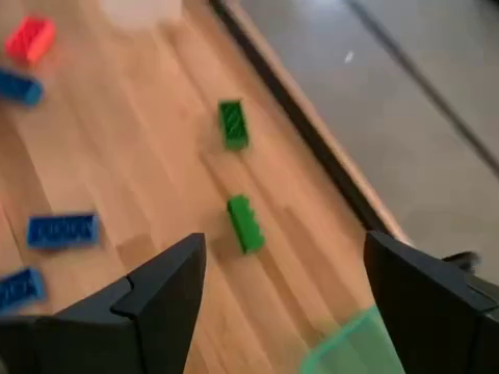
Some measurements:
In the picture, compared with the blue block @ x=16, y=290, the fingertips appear higher.
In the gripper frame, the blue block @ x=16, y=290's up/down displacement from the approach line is 15 cm down.
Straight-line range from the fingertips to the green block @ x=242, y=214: 28 cm.
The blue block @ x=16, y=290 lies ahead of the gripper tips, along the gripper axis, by 17 cm.
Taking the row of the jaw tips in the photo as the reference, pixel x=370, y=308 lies below it.
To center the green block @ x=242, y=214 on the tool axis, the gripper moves 3 cm left and 11 cm down.
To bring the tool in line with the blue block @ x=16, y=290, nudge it left.
